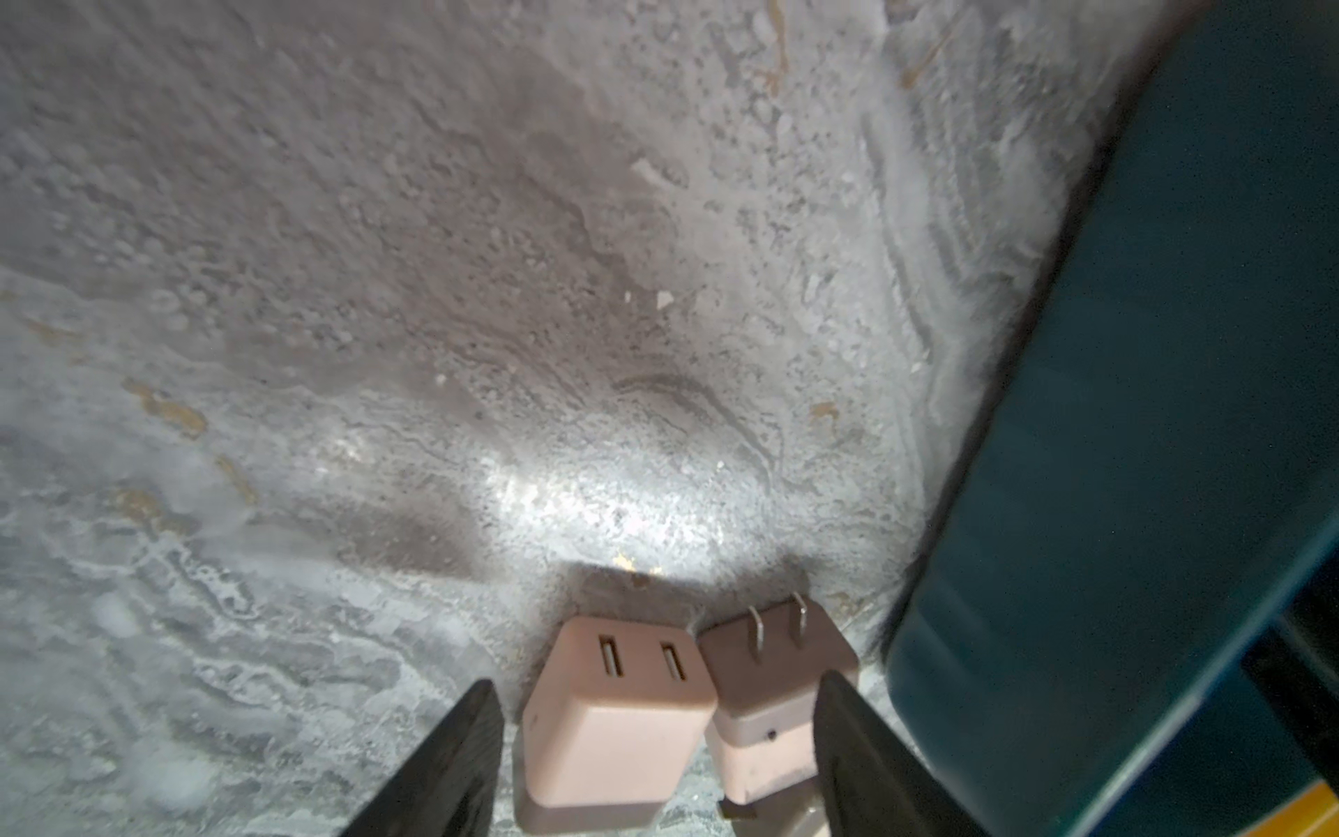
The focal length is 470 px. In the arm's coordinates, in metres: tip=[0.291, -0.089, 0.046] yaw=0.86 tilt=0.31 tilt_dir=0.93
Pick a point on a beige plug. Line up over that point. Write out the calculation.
Beige plug: pixel (621, 707)
Going straight down, the gripper lands at: (621, 578)
Gap right in the picture ~ -0.007 m
Gap up in the picture ~ -0.012 m
Picture right, in the arm's axes = (cos(yaw), sin(yaw)) = (cos(0.86), sin(0.86)) = (0.652, 0.758)
Picture up, in the arm's axes = (-sin(yaw), cos(yaw)) = (-0.758, 0.652)
Move = gap right * picture right + gap up * picture up = -0.007 * (0.652, 0.758) + (-0.012) * (-0.758, 0.652) = (0.005, -0.013) m
Target = tip + move = (0.291, -0.089) + (0.005, -0.013) = (0.296, -0.102) m
Length of the move = sqrt(0.005**2 + (-0.013)**2) = 0.014 m
Already lined up (within 0.02 m)? 0.014 < 0.02, so yes
